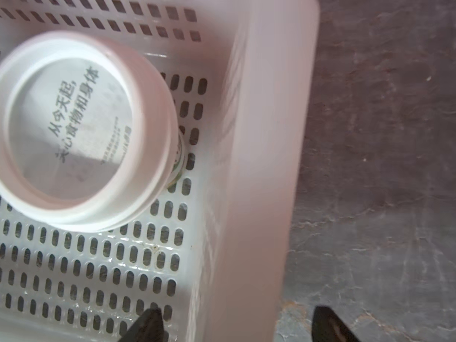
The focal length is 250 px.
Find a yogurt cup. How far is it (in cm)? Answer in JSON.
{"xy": [81, 142], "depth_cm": 10.1}
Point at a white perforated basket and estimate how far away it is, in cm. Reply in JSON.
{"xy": [12, 298], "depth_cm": 17.6}
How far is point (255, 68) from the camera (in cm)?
6.4
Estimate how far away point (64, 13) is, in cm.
15.3
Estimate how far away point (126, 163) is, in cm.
9.0
